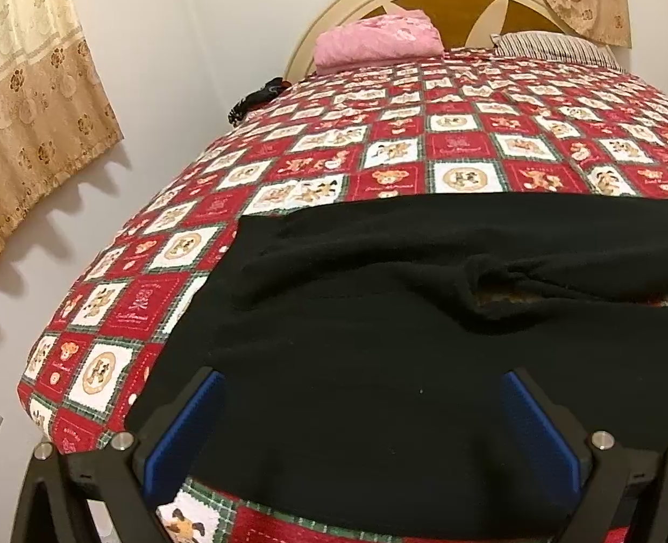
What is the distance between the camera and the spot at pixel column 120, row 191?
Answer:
126.2 cm
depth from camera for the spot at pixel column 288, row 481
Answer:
15.5 cm
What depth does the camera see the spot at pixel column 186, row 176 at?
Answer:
66.4 cm
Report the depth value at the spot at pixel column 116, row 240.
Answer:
52.9 cm
